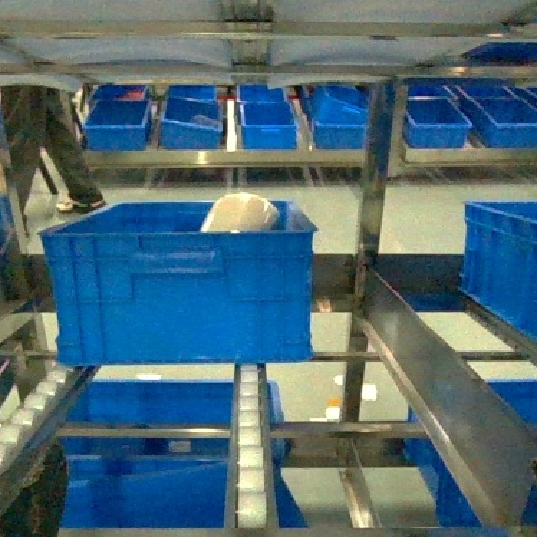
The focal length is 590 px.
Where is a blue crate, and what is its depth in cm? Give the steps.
Location: (151, 289)
Edges: (54, 284), (311, 280)
Apparent span = √((311 − 54)² + (284 − 280)²) = 257 px
Actual span ≈ 29.9 cm
Distance = focal length × actual span / apparent span = 590 × 29.9 / 257 = 68.6 cm
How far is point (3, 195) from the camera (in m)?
0.974
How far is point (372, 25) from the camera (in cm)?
46.1
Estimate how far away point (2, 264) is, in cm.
104.9
